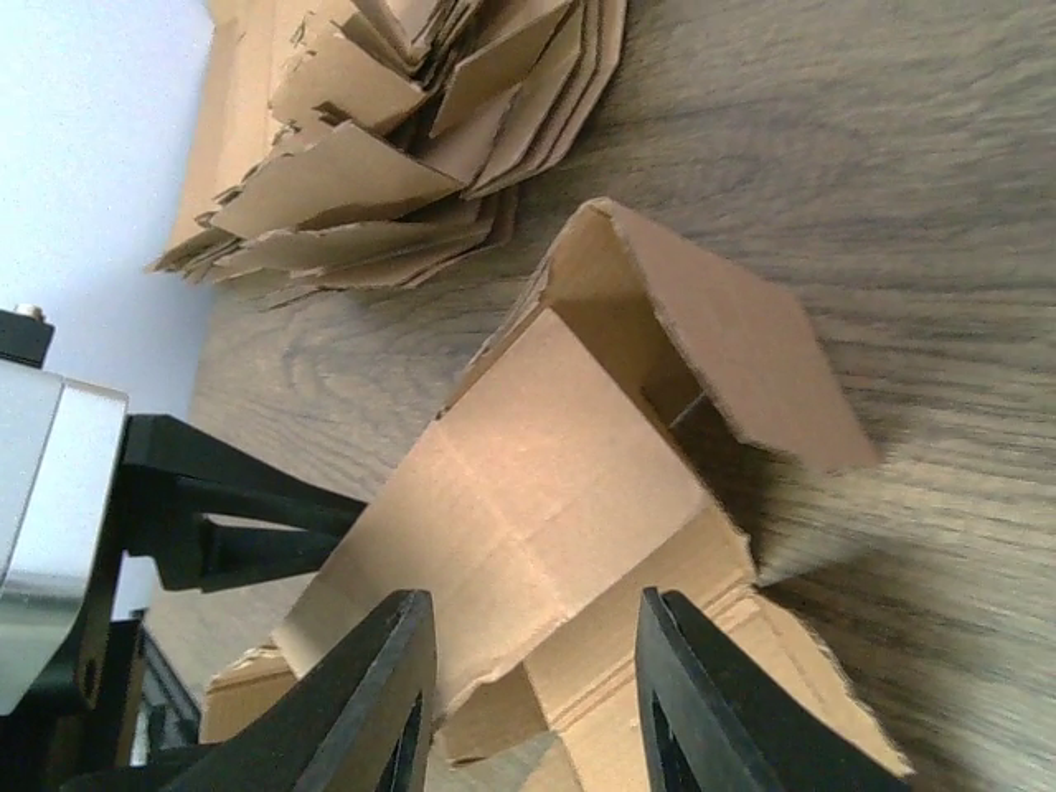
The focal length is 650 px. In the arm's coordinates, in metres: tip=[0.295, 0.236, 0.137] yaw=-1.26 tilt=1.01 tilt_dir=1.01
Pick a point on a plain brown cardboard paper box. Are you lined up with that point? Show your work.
Plain brown cardboard paper box: at (548, 499)
Where the gripper would land if lowered straight down: (857, 602)
Offset right in the image ~ -0.028 m
Offset up in the image ~ 0.024 m
Image right, in the arm's axes = (cos(yaw), sin(yaw)) = (cos(-1.26), sin(-1.26)) = (0.306, -0.952)
Image up, in the arm's axes = (-sin(yaw), cos(yaw)) = (0.952, 0.306)
Move = offset right * image right + offset up * image up = -0.028 * (0.306, -0.952) + 0.024 * (0.952, 0.306) = (0.014, 0.034) m
Target = tip + move = (0.295, 0.236) + (0.014, 0.034) = (0.309, 0.270) m
Length of the move = sqrt(0.014**2 + 0.034**2) = 0.037 m
Lined up (within 0.02 m)? 0.037 >= 0.02, so no
